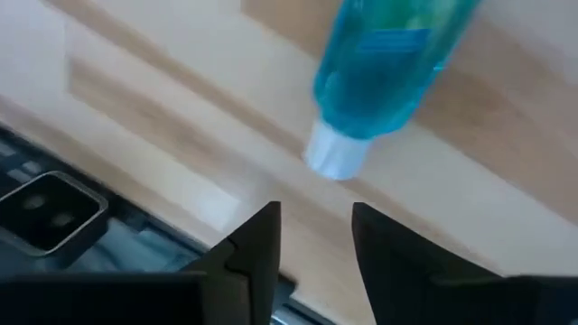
What lateral and vertical jog brings the TCP onto the line toward the translucent blue plastic bottle at [394, 39]? (Unit: centimetres) Adjust 1.9 cm to the right and 6.0 cm up.
